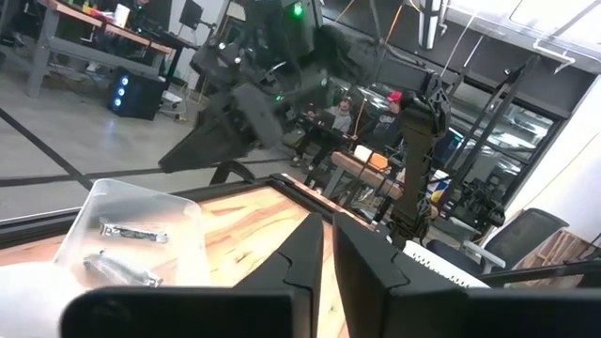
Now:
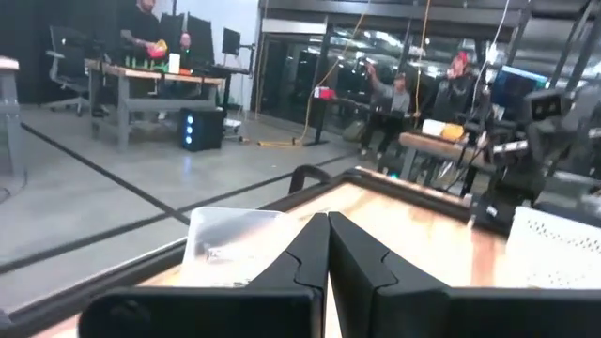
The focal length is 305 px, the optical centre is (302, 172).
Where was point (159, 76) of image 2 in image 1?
[99, 24]
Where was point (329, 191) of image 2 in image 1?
[249, 191]
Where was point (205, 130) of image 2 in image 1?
[139, 96]
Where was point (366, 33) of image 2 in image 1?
hidden
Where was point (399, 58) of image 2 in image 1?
[350, 82]
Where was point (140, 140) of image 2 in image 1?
[58, 87]
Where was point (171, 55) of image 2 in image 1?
[119, 6]
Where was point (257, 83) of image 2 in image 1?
hidden
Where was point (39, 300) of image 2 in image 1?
out of view
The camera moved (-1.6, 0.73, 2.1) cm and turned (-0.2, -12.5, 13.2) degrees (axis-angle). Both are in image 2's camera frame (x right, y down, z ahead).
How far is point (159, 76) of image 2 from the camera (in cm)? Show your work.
In image 1: (99, 24)
Lens distortion: small
Corrected for the turn = (99, 24) rotated by (0.2, 12.5, -13.2) degrees = (159, 77)
Shift in y = 77 − 76 = 1 px, too small to triangulate
Depth by eye ≈ 328.6 cm
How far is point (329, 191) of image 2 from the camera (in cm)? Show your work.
In image 1: (249, 191)
Lens distortion: small
Corrected for the turn = (249, 191) rotated by (0.2, 12.5, -13.2) degrees = (321, 194)
Shift in x = 321 − 329 = -8 px, too small to triangulate
Depth by eye ≈ 73.6 cm
